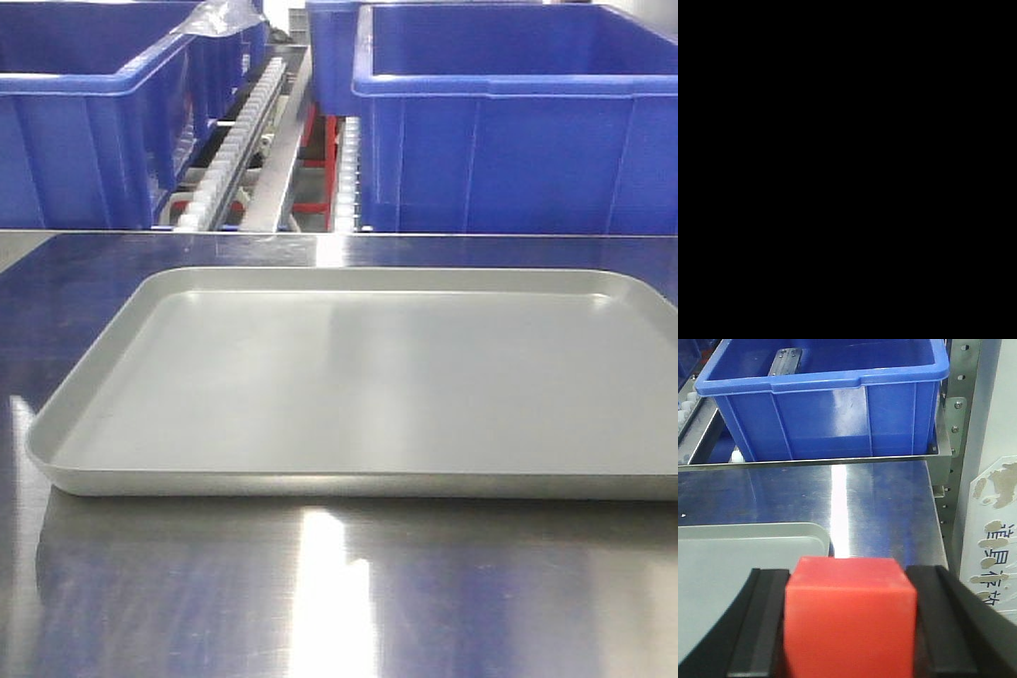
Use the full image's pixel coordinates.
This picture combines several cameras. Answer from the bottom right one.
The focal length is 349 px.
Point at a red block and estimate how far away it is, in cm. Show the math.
Position in the image: (848, 614)
Opposite edges: (784, 617), (916, 617)
Apparent size = 916 - 784 = 132 px
Physical size ~ 3.4 cm
Depth = focal length * physical size / apparent size = 349 * 3.4 / 132 = 9.0 cm
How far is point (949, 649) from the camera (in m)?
0.079
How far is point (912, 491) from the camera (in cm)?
47.0
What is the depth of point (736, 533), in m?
0.442
